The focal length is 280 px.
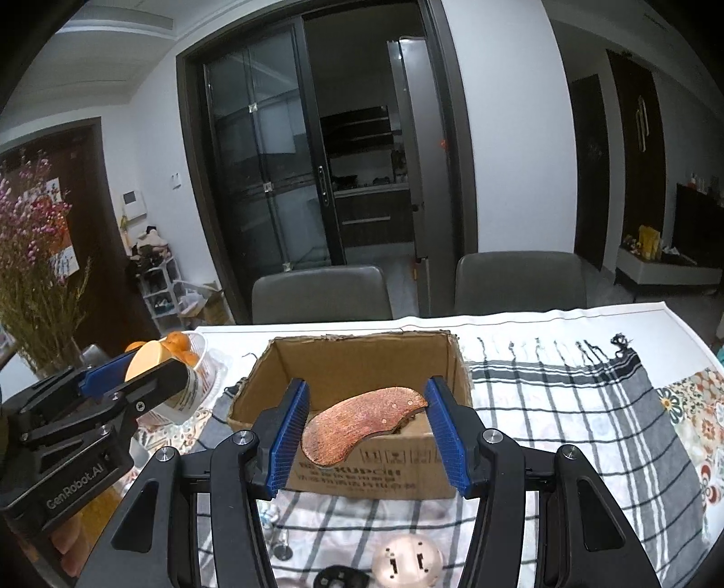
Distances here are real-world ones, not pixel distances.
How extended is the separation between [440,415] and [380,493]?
0.799 feet

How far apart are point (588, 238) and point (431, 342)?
2.957 meters

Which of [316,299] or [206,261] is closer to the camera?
[316,299]

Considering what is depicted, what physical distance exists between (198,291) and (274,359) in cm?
154.7

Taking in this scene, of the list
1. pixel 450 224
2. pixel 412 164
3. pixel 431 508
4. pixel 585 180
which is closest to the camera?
pixel 431 508

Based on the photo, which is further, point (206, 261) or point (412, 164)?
point (206, 261)

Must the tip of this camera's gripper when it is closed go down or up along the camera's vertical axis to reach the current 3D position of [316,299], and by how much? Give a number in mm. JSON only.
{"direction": "up", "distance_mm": 66}

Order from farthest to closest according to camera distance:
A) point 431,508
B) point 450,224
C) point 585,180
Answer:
point 585,180, point 450,224, point 431,508

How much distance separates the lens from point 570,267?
0.574m

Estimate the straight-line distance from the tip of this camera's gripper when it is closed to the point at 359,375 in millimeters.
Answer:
239

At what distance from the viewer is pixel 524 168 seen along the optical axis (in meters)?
1.066

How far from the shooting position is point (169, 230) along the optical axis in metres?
1.490

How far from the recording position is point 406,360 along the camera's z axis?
34.1 cm

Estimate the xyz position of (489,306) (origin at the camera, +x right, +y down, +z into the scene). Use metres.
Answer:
(0.292, -0.012, 0.617)

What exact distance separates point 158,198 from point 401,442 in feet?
6.690

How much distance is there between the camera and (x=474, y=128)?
101.7cm

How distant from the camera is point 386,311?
644 mm

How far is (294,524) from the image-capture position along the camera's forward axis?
10.21 inches

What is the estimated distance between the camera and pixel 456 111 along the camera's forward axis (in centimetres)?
98.8

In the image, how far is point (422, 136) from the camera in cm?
128.0

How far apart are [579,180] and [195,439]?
5.998 feet

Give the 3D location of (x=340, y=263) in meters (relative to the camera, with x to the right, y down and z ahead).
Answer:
(-0.144, -0.278, 1.580)

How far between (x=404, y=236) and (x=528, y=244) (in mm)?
2105

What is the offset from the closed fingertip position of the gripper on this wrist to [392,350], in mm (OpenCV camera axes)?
(31, 11, 207)

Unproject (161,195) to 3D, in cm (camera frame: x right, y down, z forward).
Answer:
(-136.1, -77.1, 136.5)

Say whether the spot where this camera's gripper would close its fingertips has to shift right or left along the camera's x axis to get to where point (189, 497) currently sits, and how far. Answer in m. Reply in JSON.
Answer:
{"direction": "left", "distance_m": 0.051}

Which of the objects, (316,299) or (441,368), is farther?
(316,299)
